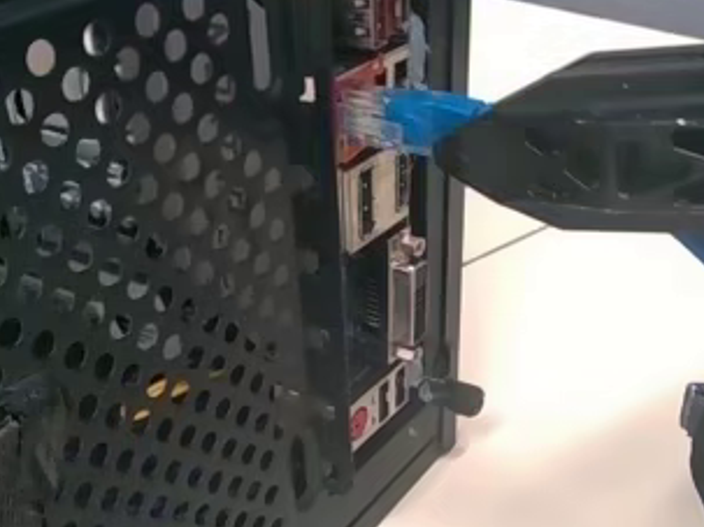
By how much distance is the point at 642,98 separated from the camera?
0.472 feet

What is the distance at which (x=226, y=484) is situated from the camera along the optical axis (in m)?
0.19

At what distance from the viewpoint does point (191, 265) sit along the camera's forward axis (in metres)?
0.16

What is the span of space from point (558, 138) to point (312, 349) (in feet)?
0.26

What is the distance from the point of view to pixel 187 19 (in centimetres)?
14.9

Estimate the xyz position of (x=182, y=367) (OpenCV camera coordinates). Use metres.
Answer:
(-0.031, 0.019, 0.168)

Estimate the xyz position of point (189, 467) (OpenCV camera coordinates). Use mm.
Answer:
(-32, 40, 176)

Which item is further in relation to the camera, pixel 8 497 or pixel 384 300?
pixel 384 300

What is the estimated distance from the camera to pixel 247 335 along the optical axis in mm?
183

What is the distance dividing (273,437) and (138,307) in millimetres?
58

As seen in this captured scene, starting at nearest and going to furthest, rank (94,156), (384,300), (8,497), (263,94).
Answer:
(8,497)
(94,156)
(263,94)
(384,300)

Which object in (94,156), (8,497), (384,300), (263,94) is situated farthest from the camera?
(384,300)

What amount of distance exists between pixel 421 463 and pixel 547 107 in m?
0.14

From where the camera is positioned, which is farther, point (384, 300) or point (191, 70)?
point (384, 300)

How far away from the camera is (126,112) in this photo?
144 millimetres

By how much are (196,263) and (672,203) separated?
0.08 m

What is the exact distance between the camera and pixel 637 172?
146 mm

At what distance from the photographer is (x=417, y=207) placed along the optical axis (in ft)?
0.77

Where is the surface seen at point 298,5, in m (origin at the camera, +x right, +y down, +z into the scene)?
(-0.010, -0.047, 0.171)

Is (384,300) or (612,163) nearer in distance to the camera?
(612,163)

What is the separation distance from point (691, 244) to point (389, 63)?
0.262 feet

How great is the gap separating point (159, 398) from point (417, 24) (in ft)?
0.34

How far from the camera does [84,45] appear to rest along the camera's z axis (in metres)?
0.13
